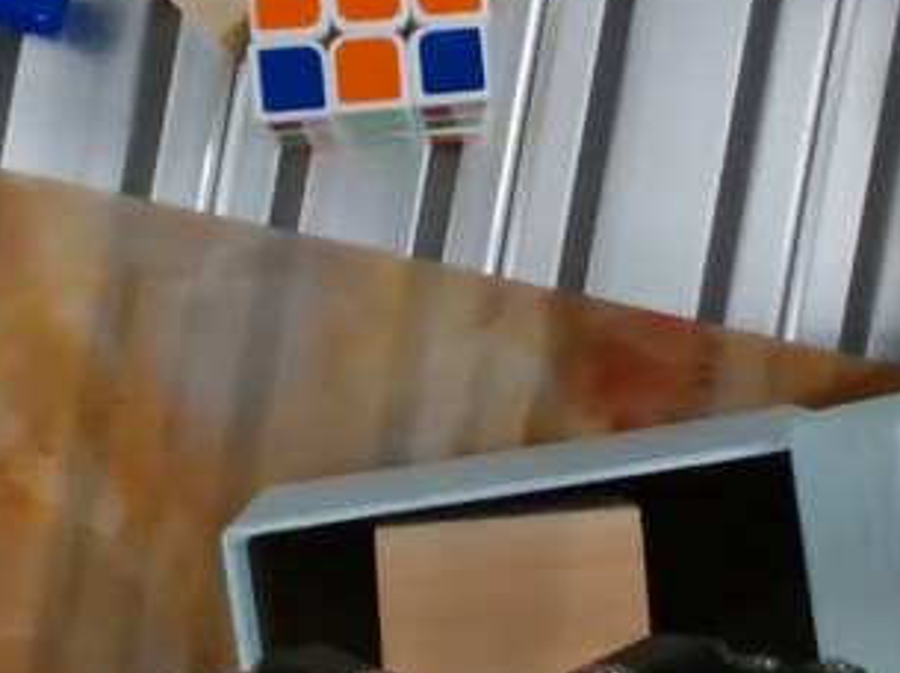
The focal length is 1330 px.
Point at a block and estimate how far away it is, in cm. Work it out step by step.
Position in the image: (509, 591)
Opposite edges: (381, 615), (646, 592)
Span in pixels = √((646 - 381)² + (615 - 592)²) = 266 px
True span ≈ 5.9 cm
Depth = focal length · true span / span in pixels = 1330 · 5.9 / 266 = 29.5 cm
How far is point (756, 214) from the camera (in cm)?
36.4
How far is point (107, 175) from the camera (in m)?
0.354
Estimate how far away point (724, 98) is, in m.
0.364
